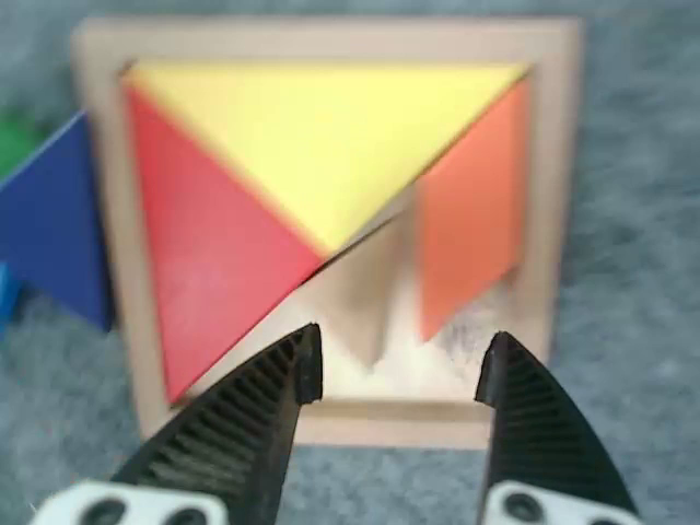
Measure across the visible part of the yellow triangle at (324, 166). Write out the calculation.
Physical size ≈ 5.3 cm
Endpoints: (323, 252), (326, 63)
Apparent size = √((326 - 323)² + (252 - 63)²) = 189 px
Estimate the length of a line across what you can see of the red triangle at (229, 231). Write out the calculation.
Physical size ≈ 4.3 cm
Endpoints: (148, 243), (284, 224)
Apparent size = √((284 - 148)² + (243 - 224)²) = 137 px
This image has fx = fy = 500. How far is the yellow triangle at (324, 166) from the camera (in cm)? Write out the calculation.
Distance from the camera = focal length · physical size / apparent size = 500 · 5.3 / 189 = 14.0 cm
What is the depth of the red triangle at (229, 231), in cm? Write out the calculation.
Distance from the camera = focal length · physical size / apparent size = 500 · 4.3 / 137 = 15.7 cm
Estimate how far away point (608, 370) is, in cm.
15.5
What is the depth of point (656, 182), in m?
0.137
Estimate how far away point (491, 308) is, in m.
0.149
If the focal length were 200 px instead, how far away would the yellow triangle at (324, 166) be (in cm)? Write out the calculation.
Distance from the camera = focal length · physical size / apparent size = 200 · 5.3 / 189 = 5.6 cm
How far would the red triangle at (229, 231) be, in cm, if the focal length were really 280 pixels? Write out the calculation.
Distance from the camera = focal length · physical size / apparent size = 280 · 4.3 / 137 = 8.8 cm
